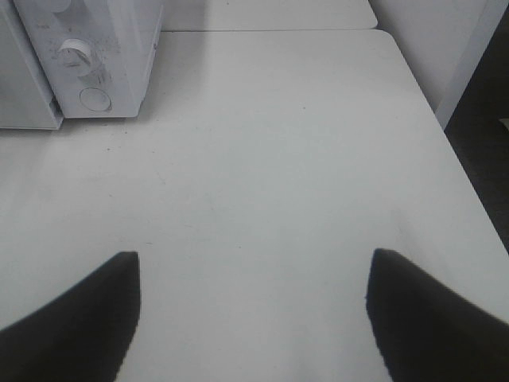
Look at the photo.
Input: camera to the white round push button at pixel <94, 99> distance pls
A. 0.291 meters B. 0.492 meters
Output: B.
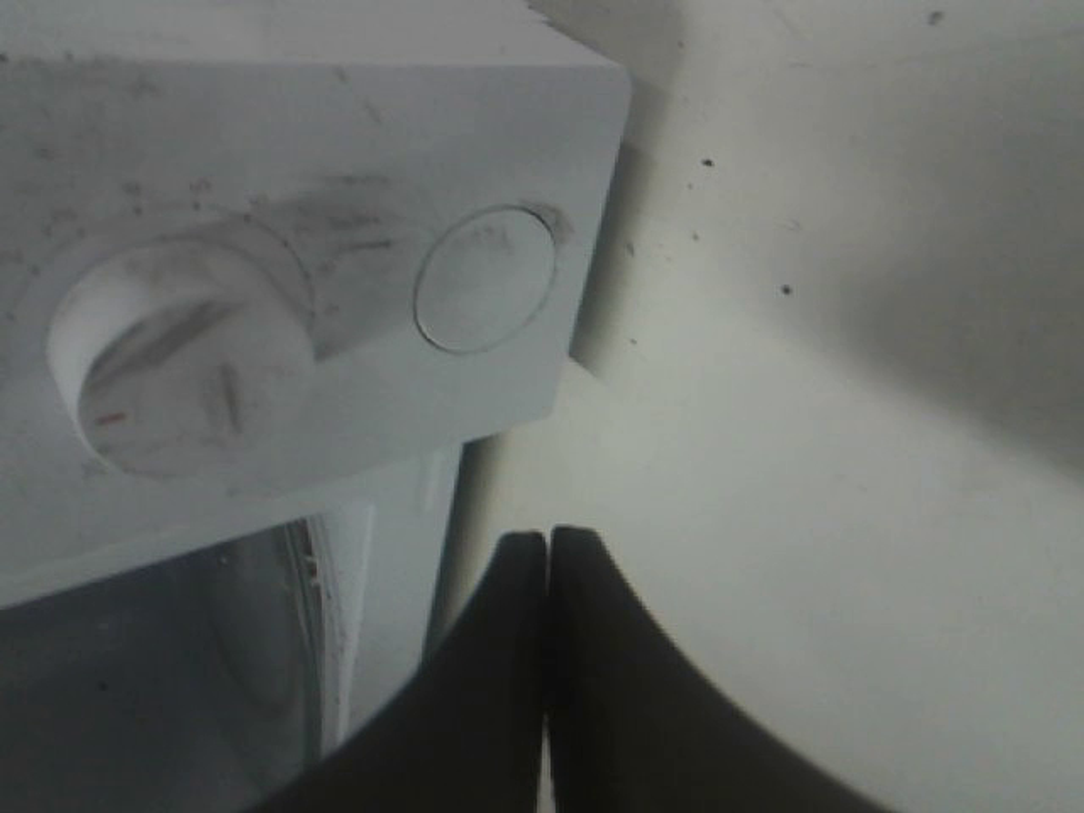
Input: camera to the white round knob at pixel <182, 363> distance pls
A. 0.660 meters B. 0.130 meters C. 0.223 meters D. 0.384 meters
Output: B.
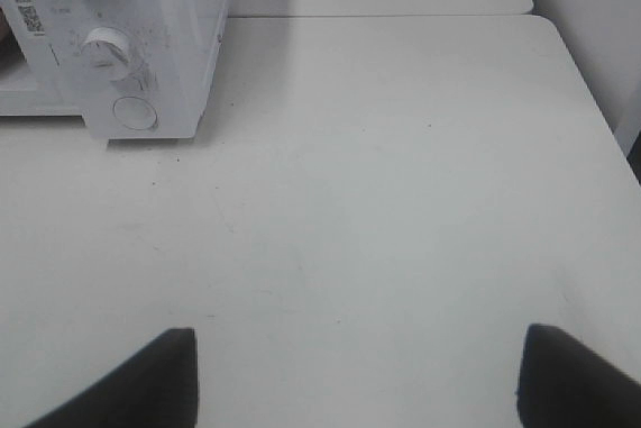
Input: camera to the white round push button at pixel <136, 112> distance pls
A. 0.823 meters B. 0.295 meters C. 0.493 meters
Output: C.
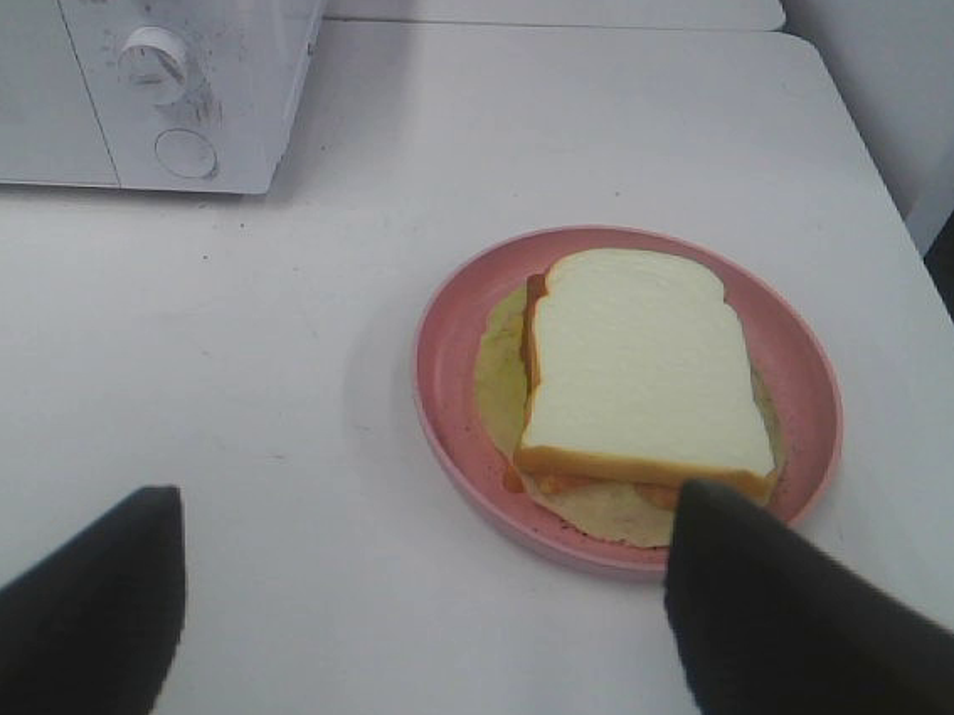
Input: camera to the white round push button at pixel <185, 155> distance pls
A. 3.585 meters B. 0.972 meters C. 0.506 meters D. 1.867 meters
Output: C.
